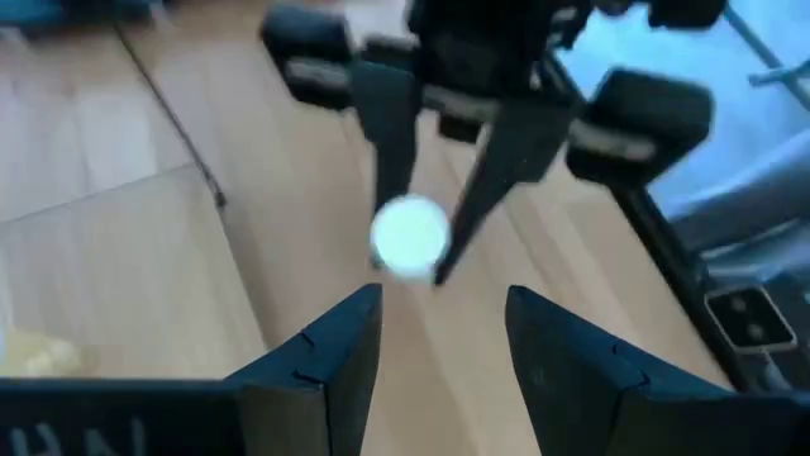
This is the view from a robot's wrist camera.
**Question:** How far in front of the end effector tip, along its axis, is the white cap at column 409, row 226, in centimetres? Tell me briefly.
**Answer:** Approximately 4.0cm.

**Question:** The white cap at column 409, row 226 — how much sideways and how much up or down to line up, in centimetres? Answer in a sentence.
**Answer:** 1.0cm to the left and 0.8cm up should do it.

